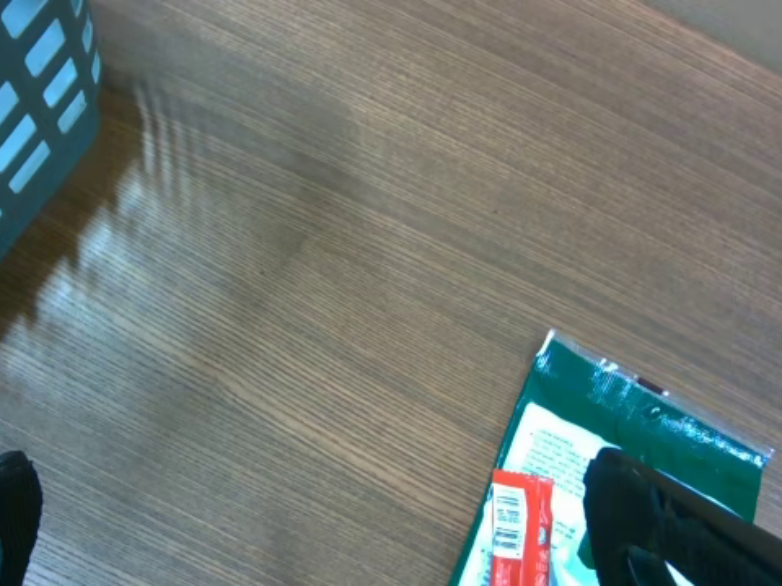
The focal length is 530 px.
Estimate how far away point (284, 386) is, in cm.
28.2
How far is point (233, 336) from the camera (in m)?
0.286
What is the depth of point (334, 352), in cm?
29.0
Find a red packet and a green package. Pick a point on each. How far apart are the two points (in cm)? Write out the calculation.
Red packet: pixel (522, 494), depth ≈ 27.6 cm
Green package: pixel (592, 407), depth ≈ 29.3 cm
Gap across the image ≈ 6.2 cm
Depth gap = 29.3 - 27.6 = 1.7 cm
Total distance = sqrt(gap across the image^2 + depth gap^2) = sqrt(6.2^2 + 1.7^2) = 6.4 cm
